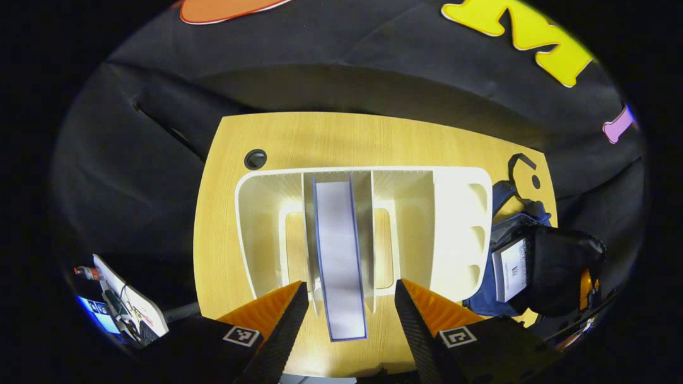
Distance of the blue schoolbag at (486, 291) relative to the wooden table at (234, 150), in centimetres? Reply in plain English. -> The estimated distance from the blue schoolbag at (486, 291) to the wooden table at (234, 150) is 70.7 cm.
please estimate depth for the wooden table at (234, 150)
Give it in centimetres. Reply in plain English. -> The wooden table at (234, 150) is at a depth of 41.5 cm.
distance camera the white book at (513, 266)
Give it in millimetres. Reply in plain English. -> From the viewpoint of this photo, the white book at (513, 266) is 318 mm away.
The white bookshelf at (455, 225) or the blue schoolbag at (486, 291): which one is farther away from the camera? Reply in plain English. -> Of the two, the white bookshelf at (455, 225) and the blue schoolbag at (486, 291), the farther is the blue schoolbag.
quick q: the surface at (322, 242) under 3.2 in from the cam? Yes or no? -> No
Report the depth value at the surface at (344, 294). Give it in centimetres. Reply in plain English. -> From where the picture was taken, the surface at (344, 294) is about 13.9 cm away.
